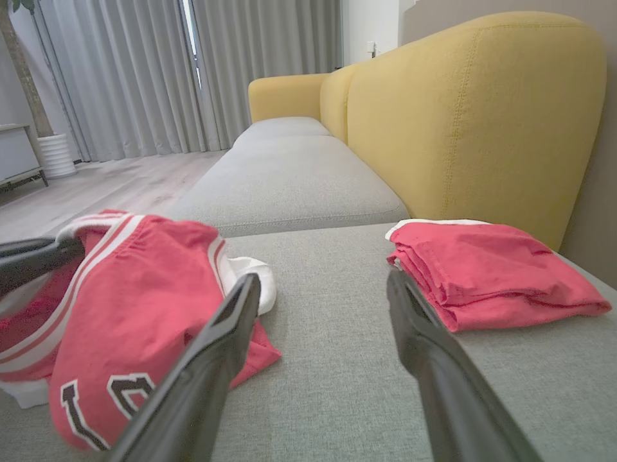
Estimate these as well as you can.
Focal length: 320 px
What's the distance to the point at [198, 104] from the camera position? 353.5 centimetres.
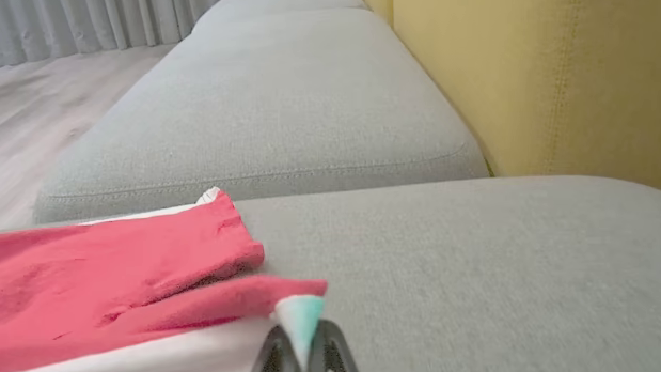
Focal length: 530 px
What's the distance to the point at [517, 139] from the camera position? 61.7 centimetres.
